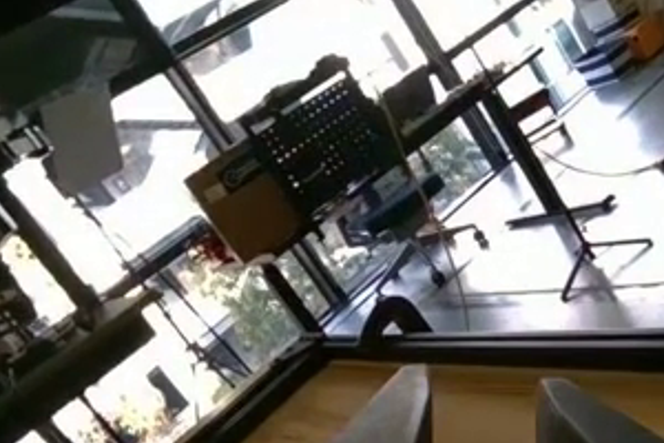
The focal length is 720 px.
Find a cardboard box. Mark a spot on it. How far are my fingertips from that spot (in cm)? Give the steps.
Where the fingertips would meet: pixel (504, 401), depth: about 10.9 cm
Cardboard box: pixel (240, 198), depth: about 249.8 cm
Forward = object depth - fingertip depth = 249.8 - 10.9 = 238.9 cm
Right of the fingertips: about -68.8 cm
Down from the fingertips: about -30.0 cm
Total distance = sqrt(forward^2 + right^2 + down^2) = sqrt(238.9^2 + (-68.8)^2 + (-30.0)^2) = 250.4 cm
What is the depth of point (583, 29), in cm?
482.4
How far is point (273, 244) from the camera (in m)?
2.56
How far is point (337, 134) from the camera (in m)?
2.58
